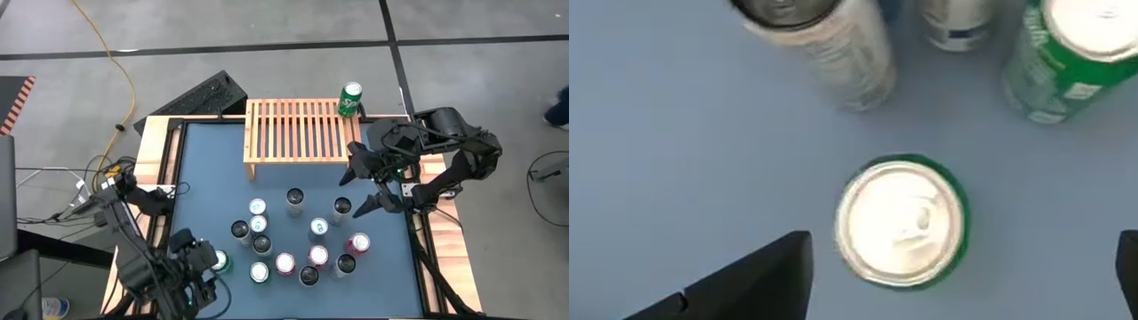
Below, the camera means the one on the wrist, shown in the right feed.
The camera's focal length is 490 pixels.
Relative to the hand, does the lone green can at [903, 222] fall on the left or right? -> left
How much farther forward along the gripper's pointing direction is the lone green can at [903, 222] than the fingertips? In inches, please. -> 3.8in
